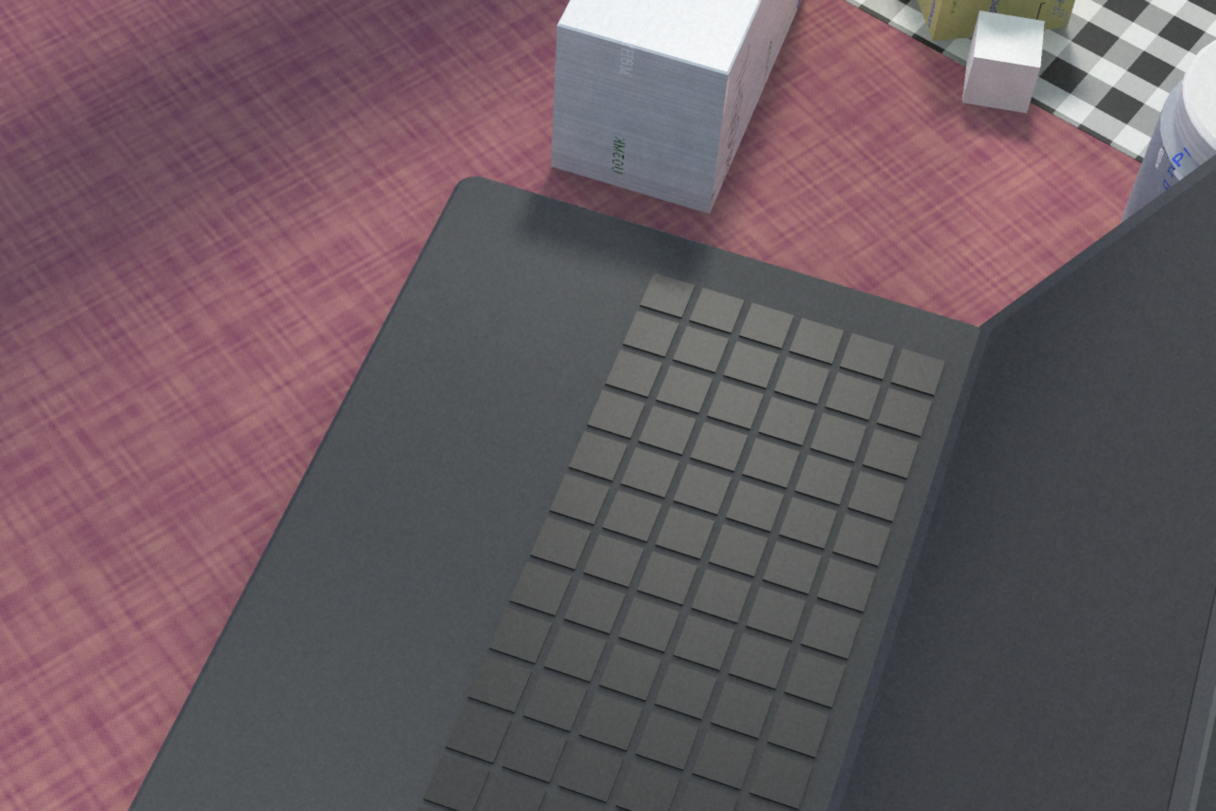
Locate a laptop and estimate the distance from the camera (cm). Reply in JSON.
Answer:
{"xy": [737, 540], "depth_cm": 74.6}

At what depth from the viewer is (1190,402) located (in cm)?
62.2

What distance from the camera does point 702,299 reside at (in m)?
0.805

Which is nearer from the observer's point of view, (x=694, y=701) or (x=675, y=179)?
(x=694, y=701)

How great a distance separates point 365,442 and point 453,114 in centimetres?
16.8

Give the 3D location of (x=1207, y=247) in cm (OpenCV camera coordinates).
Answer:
(18.2, -4.8, 66.9)

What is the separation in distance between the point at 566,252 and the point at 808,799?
0.232 meters

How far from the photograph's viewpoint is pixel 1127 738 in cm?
55.2

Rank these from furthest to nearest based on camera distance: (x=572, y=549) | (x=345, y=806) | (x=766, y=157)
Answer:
(x=766, y=157) → (x=572, y=549) → (x=345, y=806)

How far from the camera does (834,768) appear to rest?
2.294 ft

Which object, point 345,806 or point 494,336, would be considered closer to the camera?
point 345,806

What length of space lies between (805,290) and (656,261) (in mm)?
56

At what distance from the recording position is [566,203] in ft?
2.721

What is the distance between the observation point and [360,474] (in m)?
0.755

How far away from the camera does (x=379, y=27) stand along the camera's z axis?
2.935 ft

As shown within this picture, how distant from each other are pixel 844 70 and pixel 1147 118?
12.3 cm

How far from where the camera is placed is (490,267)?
810 mm

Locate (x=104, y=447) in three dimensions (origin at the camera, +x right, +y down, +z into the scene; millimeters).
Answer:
(-176, 15, 770)
